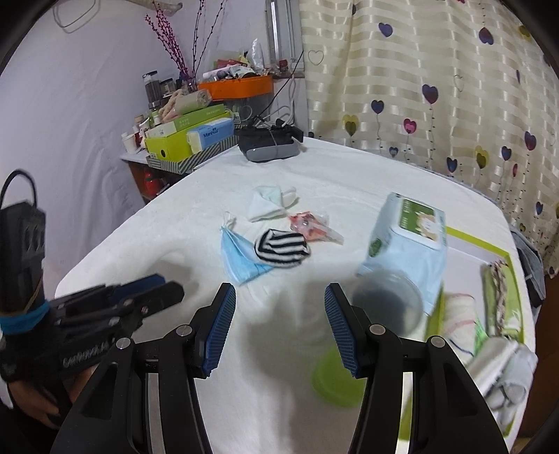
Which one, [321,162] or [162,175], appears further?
[162,175]

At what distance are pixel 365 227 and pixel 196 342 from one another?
28.9 centimetres

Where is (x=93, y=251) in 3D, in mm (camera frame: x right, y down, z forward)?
(-361, 35, 305)

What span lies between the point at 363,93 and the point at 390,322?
644mm

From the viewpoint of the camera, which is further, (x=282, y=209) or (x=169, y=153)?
(x=169, y=153)

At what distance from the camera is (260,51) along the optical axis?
63.8 cm

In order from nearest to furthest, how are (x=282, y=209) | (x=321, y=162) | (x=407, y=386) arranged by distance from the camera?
(x=407, y=386) < (x=282, y=209) < (x=321, y=162)

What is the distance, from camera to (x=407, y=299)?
6.06 inches

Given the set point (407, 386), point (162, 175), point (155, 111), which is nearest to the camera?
point (407, 386)

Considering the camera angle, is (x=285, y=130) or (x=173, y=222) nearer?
(x=173, y=222)

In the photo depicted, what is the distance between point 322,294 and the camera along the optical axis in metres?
0.232

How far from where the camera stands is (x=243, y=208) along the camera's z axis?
36.0 centimetres

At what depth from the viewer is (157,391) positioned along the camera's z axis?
149 millimetres

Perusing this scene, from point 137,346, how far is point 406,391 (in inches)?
8.66

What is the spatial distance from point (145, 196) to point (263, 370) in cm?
118.0

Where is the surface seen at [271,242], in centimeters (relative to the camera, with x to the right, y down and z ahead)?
(-0.7, 0.9, 24.6)

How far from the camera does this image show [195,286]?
24.9 centimetres

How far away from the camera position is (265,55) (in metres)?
0.655

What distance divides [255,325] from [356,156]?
0.455 meters

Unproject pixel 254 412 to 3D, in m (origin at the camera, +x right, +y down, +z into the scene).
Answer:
(-0.021, 0.159, 0.141)

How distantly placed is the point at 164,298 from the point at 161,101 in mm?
1120

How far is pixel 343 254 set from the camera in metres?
0.272

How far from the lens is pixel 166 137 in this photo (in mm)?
497
